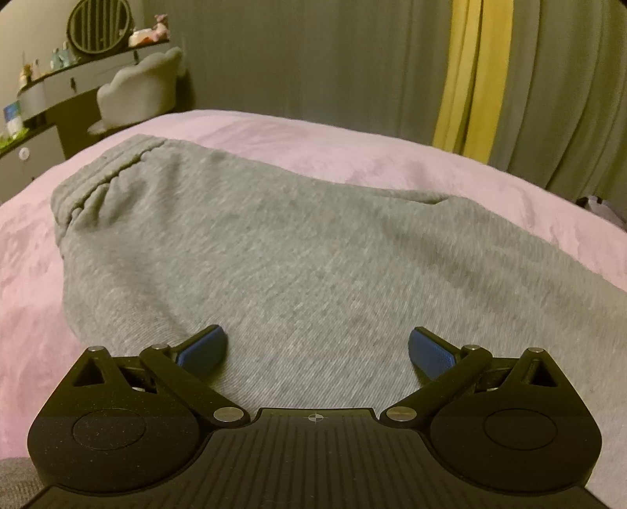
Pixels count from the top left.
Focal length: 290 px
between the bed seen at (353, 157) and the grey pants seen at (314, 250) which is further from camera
the bed
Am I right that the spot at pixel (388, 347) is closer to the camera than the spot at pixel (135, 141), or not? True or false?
True
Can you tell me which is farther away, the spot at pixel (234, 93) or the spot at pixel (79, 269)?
That would be the spot at pixel (234, 93).
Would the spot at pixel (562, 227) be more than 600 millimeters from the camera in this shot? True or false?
False
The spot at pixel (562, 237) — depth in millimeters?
The camera is 237 millimeters from the spot at pixel (562, 237).
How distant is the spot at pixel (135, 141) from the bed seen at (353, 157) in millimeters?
Around 246 millimeters.
